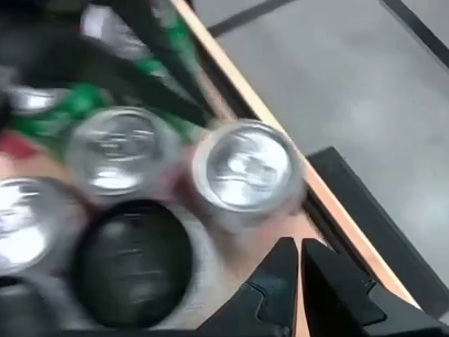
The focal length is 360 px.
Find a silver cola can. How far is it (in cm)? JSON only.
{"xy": [123, 160], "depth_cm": 19.5}
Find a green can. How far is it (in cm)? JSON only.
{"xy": [50, 110], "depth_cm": 20.7}
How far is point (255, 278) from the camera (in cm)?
7.7
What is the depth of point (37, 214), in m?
0.188
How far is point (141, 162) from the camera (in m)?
0.195
